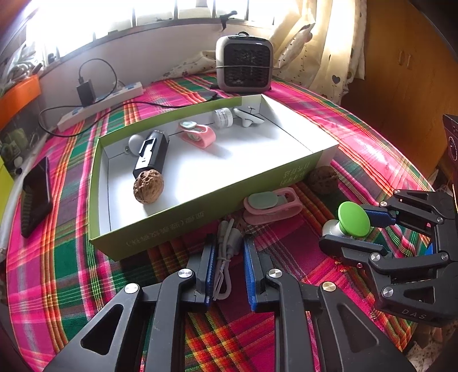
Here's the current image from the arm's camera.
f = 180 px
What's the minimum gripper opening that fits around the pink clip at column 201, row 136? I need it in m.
0.026 m
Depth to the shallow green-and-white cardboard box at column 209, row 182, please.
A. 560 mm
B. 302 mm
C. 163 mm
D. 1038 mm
C.
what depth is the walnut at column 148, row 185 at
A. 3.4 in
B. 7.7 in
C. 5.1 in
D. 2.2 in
C.
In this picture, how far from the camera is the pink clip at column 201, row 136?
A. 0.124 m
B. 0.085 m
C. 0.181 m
C.
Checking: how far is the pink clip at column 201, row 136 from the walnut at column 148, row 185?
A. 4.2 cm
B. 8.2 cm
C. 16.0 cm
B.
